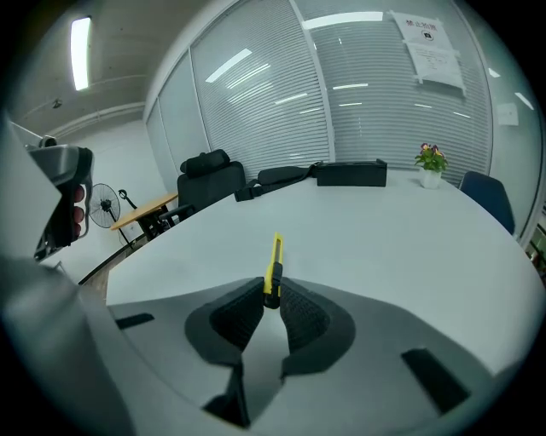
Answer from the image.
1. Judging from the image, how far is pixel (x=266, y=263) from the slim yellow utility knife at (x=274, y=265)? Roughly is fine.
About 0.06 m apart.
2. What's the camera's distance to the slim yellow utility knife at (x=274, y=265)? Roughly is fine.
Estimated at 0.13 m.
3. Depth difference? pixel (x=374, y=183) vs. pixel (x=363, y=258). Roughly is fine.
About 0.19 m further away.
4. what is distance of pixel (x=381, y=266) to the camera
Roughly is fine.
Pixel (x=381, y=266) sits about 0.13 m away.
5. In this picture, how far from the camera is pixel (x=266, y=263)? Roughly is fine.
0.19 m from the camera.
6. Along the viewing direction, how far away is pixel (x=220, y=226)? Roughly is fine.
About 0.33 m.
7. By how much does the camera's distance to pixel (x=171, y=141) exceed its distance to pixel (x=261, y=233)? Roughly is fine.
Pixel (x=171, y=141) sits 1.12 m further back.
